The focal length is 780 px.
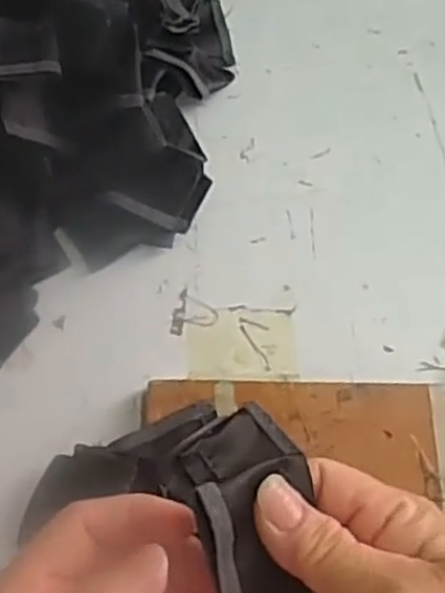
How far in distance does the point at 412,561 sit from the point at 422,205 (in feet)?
0.774

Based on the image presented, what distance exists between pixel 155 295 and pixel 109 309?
0.025m

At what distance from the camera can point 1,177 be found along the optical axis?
39.4cm

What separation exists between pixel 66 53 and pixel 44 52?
0.037 ft

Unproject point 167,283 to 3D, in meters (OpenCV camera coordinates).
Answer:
(-0.030, -0.007, 0.417)

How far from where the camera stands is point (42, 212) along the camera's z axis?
0.405m

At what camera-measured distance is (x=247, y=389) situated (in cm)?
38.0

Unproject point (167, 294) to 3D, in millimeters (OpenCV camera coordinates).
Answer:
(-30, -1, 414)

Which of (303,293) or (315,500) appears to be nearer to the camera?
(315,500)

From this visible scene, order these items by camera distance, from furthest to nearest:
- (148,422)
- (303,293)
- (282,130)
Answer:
(282,130) → (303,293) → (148,422)

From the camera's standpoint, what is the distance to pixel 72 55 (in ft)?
1.301

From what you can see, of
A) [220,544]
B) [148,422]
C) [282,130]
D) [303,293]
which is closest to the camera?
[220,544]

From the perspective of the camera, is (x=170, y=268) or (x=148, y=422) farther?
(x=170, y=268)

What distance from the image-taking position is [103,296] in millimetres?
413

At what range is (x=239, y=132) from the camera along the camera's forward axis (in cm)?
45.8

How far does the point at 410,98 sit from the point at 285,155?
0.281 feet

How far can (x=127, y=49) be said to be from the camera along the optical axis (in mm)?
403

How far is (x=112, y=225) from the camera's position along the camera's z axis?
0.417 meters

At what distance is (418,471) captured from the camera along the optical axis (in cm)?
36.5

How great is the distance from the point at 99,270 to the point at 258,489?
0.623ft

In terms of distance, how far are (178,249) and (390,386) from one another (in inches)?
5.19

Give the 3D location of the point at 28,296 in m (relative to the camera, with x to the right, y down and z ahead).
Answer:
(-0.101, 0.000, 0.404)
